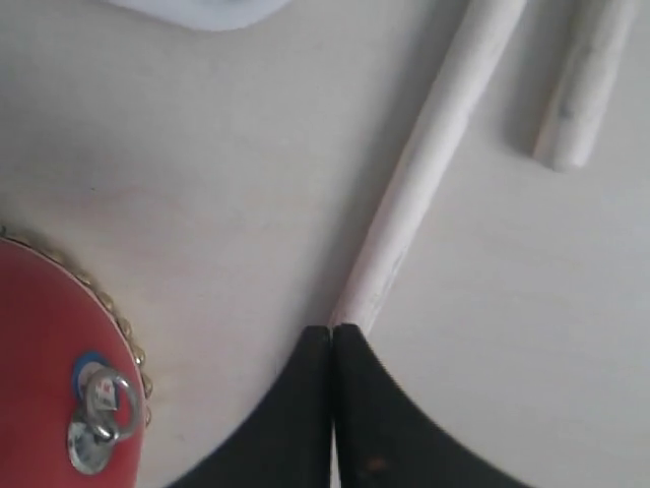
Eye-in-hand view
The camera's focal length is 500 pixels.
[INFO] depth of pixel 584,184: 15.8 centimetres
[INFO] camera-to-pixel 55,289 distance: 15.5 centimetres
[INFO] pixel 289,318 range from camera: 18.5 centimetres
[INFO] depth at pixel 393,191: 16.5 centimetres
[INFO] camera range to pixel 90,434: 14.2 centimetres
